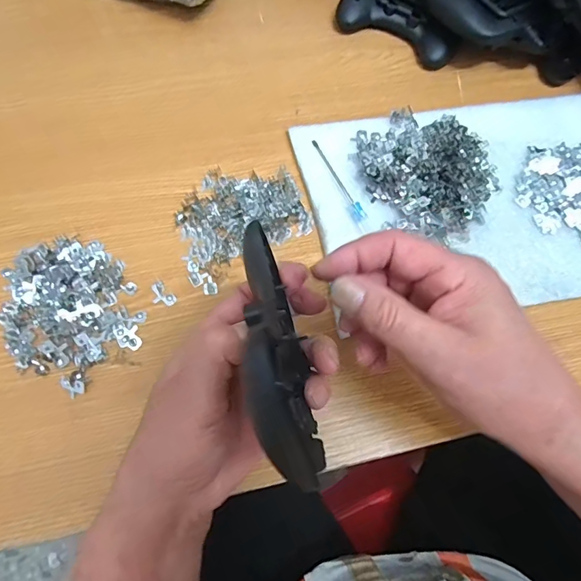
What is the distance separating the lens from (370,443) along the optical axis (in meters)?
0.31

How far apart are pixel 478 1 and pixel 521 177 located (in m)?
0.17

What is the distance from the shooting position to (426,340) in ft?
0.70

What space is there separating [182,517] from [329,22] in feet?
1.49

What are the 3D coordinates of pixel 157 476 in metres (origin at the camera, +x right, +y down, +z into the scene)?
(-0.067, 0.092, 0.219)

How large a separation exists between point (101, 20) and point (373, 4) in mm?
270

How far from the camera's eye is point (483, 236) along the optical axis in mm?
360

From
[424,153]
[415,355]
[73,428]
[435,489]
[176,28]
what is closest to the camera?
[415,355]

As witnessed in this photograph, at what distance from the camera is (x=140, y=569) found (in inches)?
8.80

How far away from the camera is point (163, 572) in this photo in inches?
9.14

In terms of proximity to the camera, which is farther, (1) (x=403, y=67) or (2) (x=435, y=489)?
(2) (x=435, y=489)

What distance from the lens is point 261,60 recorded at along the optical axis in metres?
0.41

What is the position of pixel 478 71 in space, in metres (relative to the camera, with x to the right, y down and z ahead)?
(0.186, -0.220, 0.433)

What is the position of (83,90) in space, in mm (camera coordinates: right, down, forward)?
(-185, -178, 365)

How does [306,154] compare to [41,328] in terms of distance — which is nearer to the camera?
[41,328]

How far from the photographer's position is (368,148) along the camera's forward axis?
0.37 meters

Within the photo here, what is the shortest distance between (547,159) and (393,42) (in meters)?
0.19

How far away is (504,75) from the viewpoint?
0.43 meters

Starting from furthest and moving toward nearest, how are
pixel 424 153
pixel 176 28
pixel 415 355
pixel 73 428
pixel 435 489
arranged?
1. pixel 435 489
2. pixel 176 28
3. pixel 424 153
4. pixel 73 428
5. pixel 415 355

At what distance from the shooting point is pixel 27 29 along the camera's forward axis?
1.307ft

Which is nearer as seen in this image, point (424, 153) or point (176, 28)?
point (424, 153)

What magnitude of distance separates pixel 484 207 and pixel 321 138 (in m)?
0.15

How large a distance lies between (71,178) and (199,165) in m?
0.11
